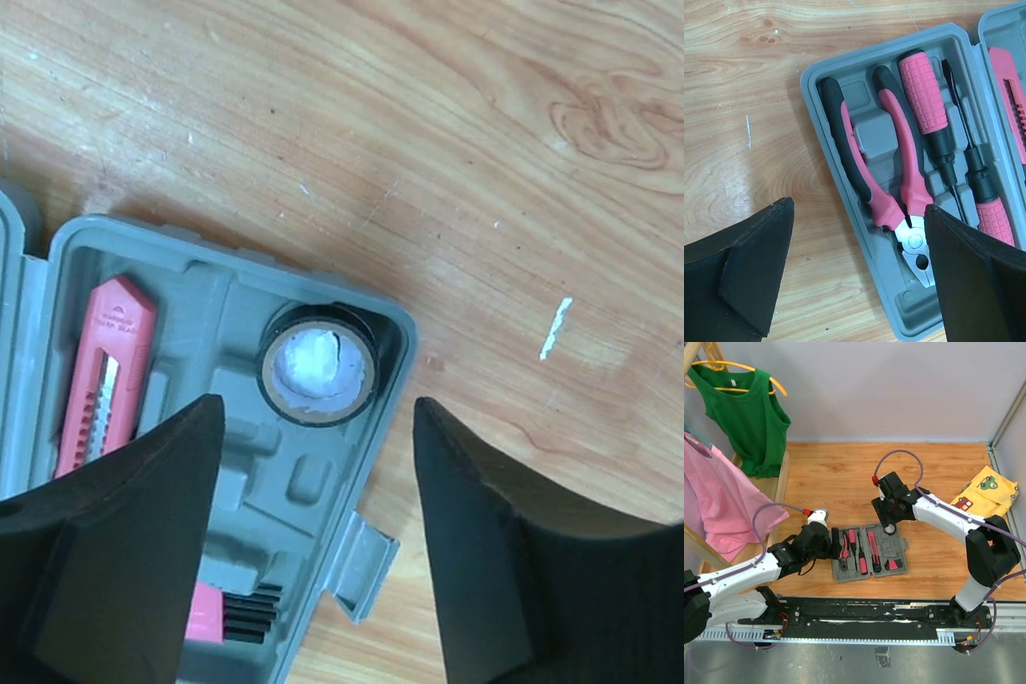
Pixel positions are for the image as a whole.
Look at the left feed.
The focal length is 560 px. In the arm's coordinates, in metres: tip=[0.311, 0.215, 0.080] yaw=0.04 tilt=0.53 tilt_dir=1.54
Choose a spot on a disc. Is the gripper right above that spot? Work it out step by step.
Disc: pixel (317, 363)
Spot straight below the gripper: (317, 349)
Gap right in the picture ~ 0.001 m
Gap up in the picture ~ -0.006 m
Picture right, in the arm's axes = (cos(yaw), sin(yaw)) = (cos(0.04), sin(0.04)) = (0.999, 0.040)
Picture up, in the arm's axes = (-sin(yaw), cos(yaw)) = (-0.040, 0.999)
Move = gap right * picture right + gap up * picture up = 0.001 * (0.999, 0.040) + (-0.006) * (-0.040, 0.999) = (0.001, -0.006) m
Goal = tip + move = (0.311, 0.215) + (0.001, -0.006) = (0.312, 0.209) m
Distance to move = sqrt(0.001**2 + (-0.006)**2) = 0.006 m
Lined up (within 0.02 m)? 0.006 < 0.02, so yes
